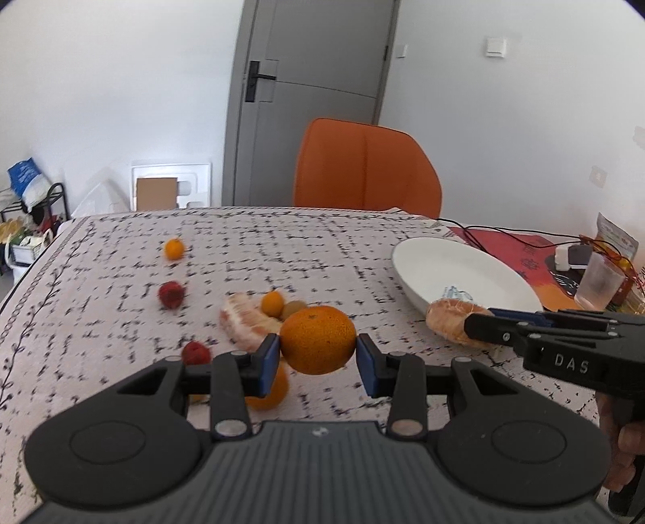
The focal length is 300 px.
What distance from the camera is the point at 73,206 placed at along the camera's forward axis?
51.72 inches

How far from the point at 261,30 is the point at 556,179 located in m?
1.510

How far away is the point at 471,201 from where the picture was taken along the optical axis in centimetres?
106.1

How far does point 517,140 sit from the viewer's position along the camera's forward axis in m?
0.804

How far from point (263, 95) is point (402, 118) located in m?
0.762

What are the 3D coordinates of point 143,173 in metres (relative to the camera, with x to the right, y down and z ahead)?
(-0.974, -0.527, 1.385)

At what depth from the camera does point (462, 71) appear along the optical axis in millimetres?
974

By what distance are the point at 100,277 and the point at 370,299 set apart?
1.002 feet

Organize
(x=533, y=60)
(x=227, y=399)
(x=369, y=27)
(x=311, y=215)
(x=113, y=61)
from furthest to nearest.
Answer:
(x=369, y=27), (x=113, y=61), (x=533, y=60), (x=311, y=215), (x=227, y=399)

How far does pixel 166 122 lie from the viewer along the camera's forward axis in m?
1.309

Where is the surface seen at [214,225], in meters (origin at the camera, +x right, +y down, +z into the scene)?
(-0.156, -0.065, 0.421)

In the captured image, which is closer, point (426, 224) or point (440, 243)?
point (440, 243)

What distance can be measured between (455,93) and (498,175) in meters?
0.442

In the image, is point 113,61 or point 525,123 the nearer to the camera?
point 525,123

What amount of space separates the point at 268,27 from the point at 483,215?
1404 millimetres

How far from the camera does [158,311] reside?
0.246 m

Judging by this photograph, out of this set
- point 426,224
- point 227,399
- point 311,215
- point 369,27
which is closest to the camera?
point 227,399

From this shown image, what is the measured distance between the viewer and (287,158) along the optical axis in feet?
5.326

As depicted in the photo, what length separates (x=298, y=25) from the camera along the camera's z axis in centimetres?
121.8

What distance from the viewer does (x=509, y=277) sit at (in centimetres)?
35.9

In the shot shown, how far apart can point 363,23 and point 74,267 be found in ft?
6.009

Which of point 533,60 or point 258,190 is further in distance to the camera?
point 258,190

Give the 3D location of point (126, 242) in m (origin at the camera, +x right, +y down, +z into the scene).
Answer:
(-0.260, -0.035, 0.342)
